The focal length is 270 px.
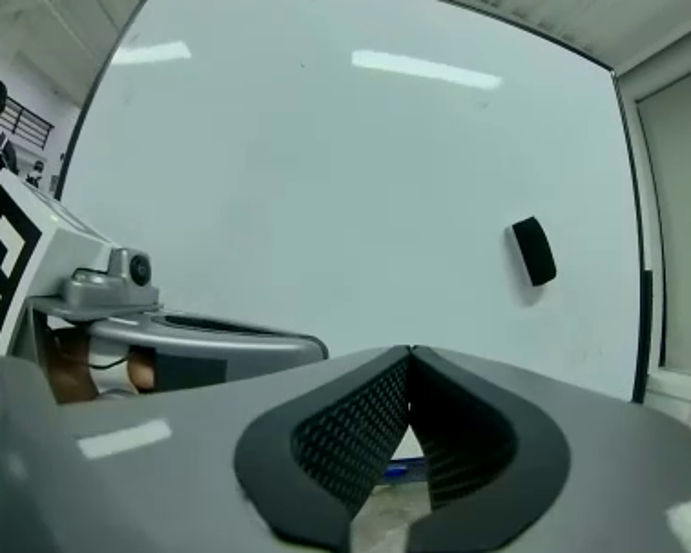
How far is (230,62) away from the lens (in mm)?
364

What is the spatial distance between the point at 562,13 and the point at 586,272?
1.78 meters

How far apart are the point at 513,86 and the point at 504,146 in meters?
0.14

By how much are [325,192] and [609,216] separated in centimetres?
55.2

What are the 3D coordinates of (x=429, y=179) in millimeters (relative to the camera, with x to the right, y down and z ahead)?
(122, -143, 378)

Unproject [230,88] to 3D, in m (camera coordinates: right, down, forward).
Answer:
(-0.193, -0.276, 0.367)

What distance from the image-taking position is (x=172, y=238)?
379mm

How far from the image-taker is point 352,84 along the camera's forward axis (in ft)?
1.21

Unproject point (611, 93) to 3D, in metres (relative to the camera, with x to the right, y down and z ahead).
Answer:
(0.615, -0.420, 0.360)

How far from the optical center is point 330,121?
1.220ft

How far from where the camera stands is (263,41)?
0.36 metres

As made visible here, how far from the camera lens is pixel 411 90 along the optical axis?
1.209ft

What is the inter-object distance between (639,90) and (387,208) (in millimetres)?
2205

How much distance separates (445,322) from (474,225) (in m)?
0.15

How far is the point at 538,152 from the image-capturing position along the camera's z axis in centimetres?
37.4

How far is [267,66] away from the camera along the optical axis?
1.197 ft

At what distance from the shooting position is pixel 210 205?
377 mm

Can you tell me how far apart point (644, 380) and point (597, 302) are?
0.27 meters
